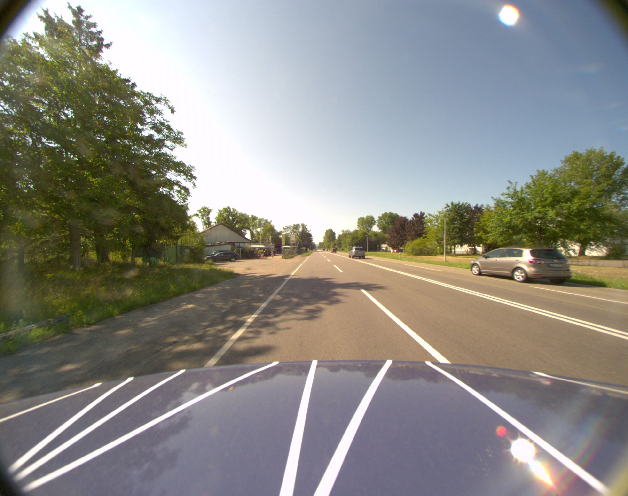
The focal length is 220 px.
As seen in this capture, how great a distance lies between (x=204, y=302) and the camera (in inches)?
291

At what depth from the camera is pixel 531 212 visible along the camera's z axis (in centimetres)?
1919

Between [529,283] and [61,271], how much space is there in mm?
22863

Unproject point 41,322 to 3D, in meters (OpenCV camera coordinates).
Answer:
(-6.00, 1.57, 4.84)

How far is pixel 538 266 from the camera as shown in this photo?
8690mm

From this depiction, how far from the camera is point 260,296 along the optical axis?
8.10 m

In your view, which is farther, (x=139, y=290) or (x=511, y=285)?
(x=511, y=285)

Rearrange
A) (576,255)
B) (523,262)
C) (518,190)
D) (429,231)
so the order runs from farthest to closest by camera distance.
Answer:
(429,231), (518,190), (523,262), (576,255)

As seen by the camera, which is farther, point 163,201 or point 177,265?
point 177,265

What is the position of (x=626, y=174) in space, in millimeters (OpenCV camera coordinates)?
(44030, -10640, 31144)

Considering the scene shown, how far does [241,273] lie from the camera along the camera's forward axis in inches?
668

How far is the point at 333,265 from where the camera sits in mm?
20120

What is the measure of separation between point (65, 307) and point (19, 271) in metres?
8.07

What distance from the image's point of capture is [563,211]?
19.1m

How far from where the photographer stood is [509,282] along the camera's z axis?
10.1 meters

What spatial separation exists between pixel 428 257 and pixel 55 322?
36107 mm

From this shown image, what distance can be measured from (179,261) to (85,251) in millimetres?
8302

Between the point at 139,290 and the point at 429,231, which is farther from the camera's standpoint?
the point at 429,231

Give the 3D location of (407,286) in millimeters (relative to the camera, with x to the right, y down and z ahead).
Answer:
(3743, 1462, 8914)

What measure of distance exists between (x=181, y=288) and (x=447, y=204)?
36.8 metres

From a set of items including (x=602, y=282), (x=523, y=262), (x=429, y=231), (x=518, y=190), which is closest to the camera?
(x=602, y=282)

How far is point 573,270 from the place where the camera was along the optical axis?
7.58 meters

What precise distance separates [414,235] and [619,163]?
30399 mm
